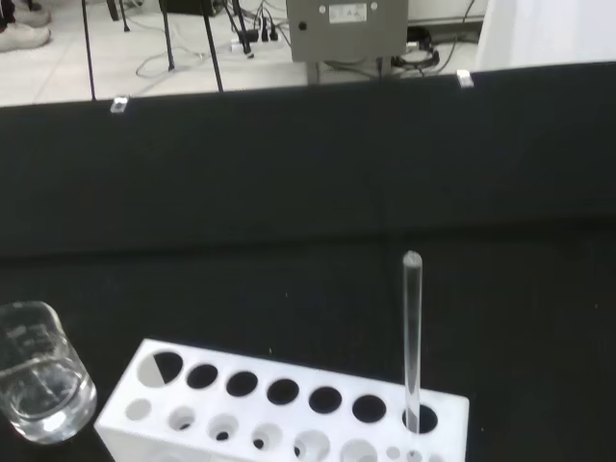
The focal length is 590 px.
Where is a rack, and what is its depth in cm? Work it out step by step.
Position in the image: (289, 408)
Opposite edges: (108, 400), (468, 400)
Size in the image = 468 - 108 = 360 px
Physical size ≈ 23.2 cm
Depth = focal length × physical size / size in the image = 590 × 23.2 / 360 = 38.0 cm
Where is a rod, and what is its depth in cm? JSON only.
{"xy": [412, 337], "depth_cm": 28.1}
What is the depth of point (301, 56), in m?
2.30
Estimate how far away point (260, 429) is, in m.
0.37
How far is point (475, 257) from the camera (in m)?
0.58
